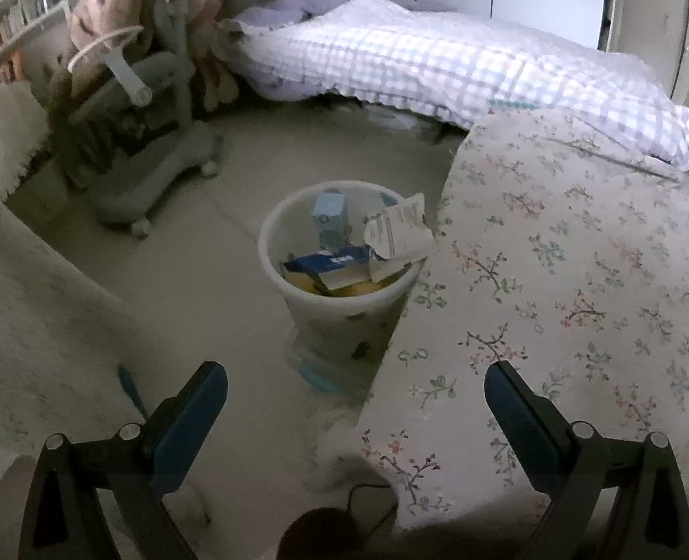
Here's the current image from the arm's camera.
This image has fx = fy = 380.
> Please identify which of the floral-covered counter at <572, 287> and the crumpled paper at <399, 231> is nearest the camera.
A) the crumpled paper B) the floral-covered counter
B
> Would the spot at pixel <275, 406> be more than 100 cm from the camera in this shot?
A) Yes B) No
B
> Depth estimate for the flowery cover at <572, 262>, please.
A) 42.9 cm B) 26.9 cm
B
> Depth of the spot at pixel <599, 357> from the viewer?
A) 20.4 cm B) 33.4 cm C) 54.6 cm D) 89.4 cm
A
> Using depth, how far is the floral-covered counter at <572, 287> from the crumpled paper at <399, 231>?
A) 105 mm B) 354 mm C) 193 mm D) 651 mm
C
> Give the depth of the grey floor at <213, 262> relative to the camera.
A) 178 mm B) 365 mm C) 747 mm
C
